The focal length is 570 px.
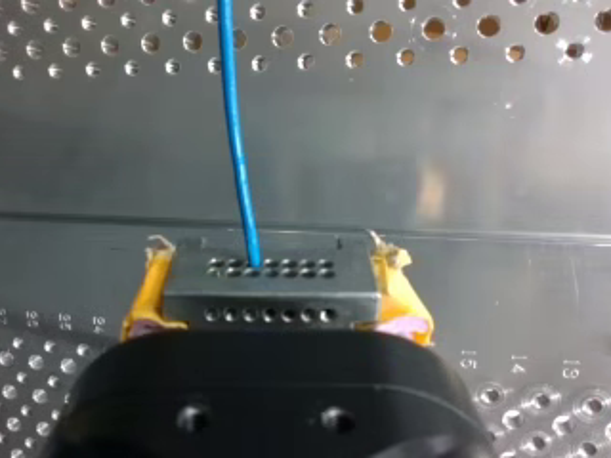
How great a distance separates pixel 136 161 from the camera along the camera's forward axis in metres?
0.268

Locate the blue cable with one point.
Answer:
(237, 144)

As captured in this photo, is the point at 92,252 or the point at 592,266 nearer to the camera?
the point at 592,266

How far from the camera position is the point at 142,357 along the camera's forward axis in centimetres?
8.1

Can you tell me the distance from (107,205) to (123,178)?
0.052 ft

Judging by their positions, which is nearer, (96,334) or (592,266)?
(592,266)

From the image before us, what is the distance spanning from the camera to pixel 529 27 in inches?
8.67

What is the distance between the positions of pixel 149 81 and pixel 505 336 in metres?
0.190

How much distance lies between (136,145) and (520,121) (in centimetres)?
16.6

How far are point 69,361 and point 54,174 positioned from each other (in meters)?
0.098

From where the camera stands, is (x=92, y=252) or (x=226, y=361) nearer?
(x=226, y=361)

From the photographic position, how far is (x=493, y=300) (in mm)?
240

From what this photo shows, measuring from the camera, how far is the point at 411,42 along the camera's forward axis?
0.757 ft

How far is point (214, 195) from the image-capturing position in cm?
26.2

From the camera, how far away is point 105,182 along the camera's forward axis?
0.898 feet

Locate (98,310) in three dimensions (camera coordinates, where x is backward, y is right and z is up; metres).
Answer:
(-0.286, -0.105, -0.041)

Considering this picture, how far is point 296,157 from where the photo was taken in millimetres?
251

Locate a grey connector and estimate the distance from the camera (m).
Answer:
(272, 302), 0.108 m

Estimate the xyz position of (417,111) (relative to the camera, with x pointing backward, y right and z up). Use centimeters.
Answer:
(-23.5, 4.5, 4.7)
